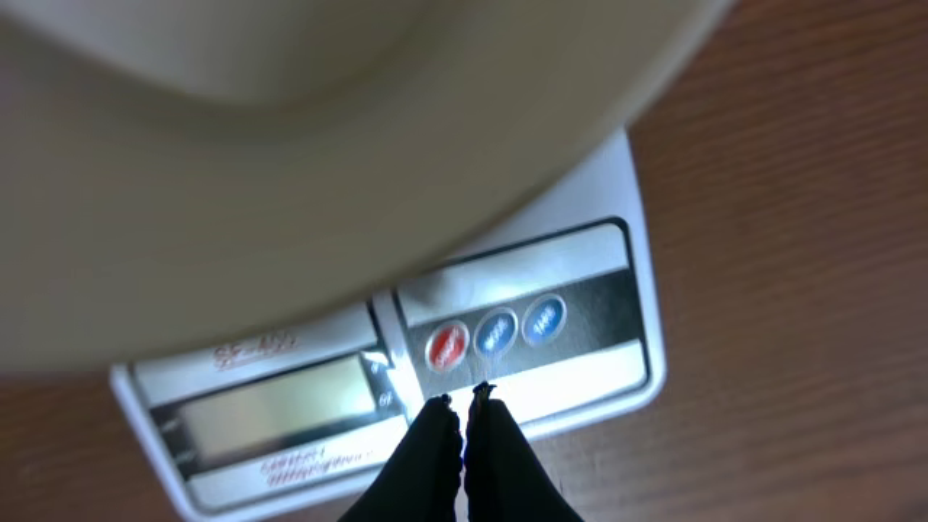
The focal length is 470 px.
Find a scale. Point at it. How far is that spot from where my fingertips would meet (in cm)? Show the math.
Where the fingertips would meet: at (462, 428), depth: about 9.5 cm
Scale: at (271, 415), depth: about 13.1 cm
Forward = object depth - fingertip depth = 13.1 - 9.5 = 3.6 cm
Right of the fingertips: about -5.4 cm
Down from the fingertips: about 0.9 cm
Distance = sqrt(forward^2 + right^2 + down^2) = sqrt(3.6^2 + (-5.4)^2 + 0.9^2) = 6.6 cm
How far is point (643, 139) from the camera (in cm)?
14.8
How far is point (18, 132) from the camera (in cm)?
8.1
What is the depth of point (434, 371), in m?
0.134
